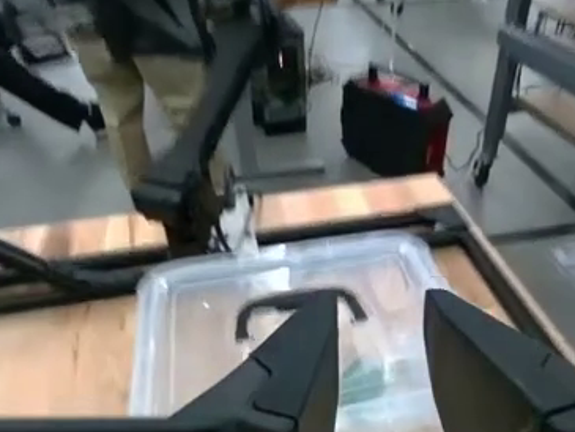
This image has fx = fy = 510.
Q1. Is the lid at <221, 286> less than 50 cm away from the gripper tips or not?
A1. yes

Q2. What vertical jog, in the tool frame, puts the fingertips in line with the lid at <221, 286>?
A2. 15.2 cm down

